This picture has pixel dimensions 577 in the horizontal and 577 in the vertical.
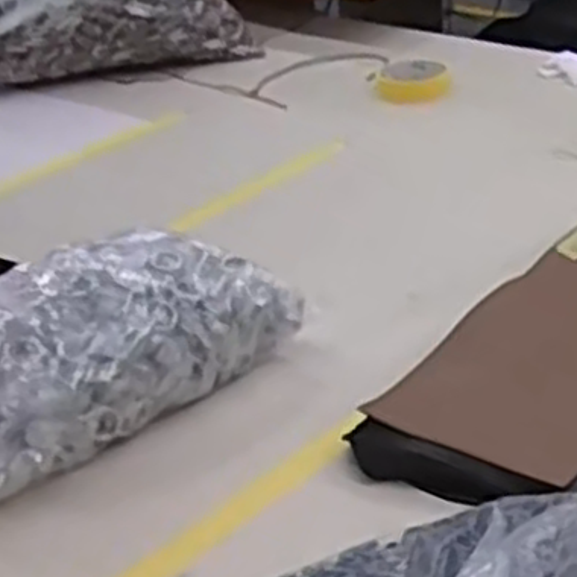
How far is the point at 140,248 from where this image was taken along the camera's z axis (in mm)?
746

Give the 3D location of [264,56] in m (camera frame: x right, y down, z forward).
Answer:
(-0.026, -0.292, 1.394)

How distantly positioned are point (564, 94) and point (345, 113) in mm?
254

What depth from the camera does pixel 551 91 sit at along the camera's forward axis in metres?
1.229

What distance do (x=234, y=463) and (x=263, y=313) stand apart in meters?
0.118

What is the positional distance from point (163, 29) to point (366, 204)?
49.7 centimetres

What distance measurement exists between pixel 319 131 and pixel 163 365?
559 millimetres

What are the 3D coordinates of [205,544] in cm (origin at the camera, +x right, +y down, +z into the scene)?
(-4.8, 14.8, 61.0)

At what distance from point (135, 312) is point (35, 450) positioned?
10.8cm

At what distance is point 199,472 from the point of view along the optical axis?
0.674 m

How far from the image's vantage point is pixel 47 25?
132.9 centimetres

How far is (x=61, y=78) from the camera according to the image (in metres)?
1.369

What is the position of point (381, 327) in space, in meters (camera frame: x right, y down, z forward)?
(0.071, 0.030, 0.807)

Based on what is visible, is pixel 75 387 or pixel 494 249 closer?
pixel 75 387

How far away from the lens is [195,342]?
0.715 meters

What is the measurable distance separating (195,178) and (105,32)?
330mm

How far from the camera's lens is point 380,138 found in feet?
3.841

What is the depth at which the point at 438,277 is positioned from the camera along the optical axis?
88.6 centimetres

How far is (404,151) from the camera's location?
1.131 m
